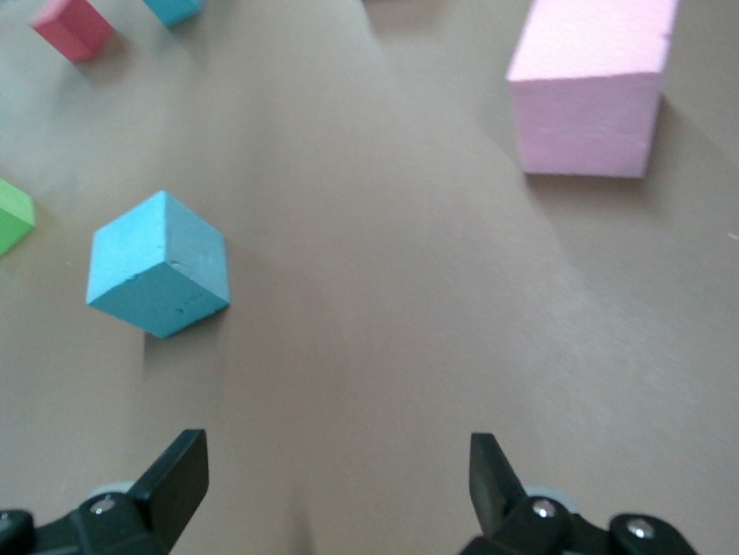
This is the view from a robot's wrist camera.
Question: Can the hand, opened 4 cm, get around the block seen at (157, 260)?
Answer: No

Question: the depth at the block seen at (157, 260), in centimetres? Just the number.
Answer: 25

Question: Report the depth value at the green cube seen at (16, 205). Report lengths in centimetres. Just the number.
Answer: 47

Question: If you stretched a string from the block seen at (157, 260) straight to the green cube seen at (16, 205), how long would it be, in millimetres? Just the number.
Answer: 345

